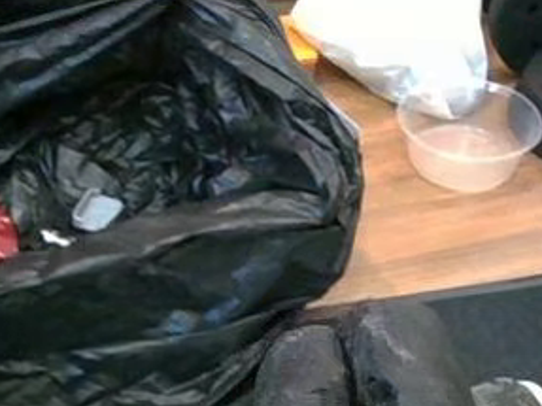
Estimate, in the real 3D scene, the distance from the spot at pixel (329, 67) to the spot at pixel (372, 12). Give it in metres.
approximately 0.105 m
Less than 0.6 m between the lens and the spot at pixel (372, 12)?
no
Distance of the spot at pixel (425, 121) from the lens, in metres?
approximately 0.957 m
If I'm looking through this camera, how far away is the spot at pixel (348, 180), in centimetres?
approximately 58.8 cm
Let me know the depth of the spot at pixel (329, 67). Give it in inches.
approximately 41.1 in
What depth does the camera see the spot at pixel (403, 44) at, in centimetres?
approximately 95.8 cm
